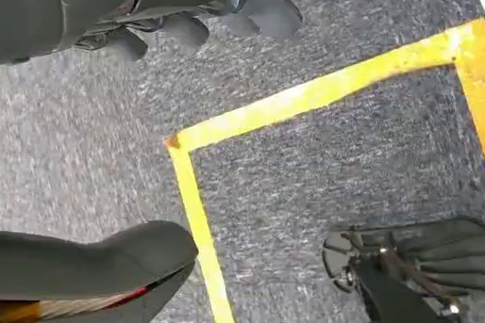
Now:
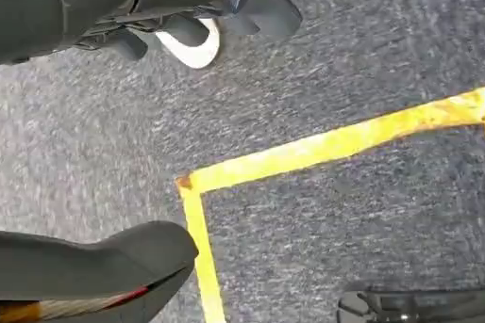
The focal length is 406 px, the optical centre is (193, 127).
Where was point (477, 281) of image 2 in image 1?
[450, 212]
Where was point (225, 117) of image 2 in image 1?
[208, 75]
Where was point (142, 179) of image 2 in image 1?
[132, 142]
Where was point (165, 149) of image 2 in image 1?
[152, 111]
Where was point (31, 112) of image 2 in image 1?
[17, 85]
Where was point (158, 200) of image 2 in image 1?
[149, 161]
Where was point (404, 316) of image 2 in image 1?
[383, 250]
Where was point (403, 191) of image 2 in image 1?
[380, 134]
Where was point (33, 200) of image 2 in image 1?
[28, 171]
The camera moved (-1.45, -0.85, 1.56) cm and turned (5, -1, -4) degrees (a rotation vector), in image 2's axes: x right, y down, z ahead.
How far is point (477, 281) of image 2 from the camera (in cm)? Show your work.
Match in image 1: (450, 212)
Lens distortion: too large to triangulate
Estimated depth ≈ 48.9 cm
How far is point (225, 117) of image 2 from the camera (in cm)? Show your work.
Match in image 1: (208, 75)
Lens distortion: small
With the camera's turn undone = (208, 75) rotated by (-5, 1, 4) degrees = (217, 112)
Disparity in x = 217 − 225 = -8 px, too small to triangulate
Estimated depth ≈ 72.5 cm
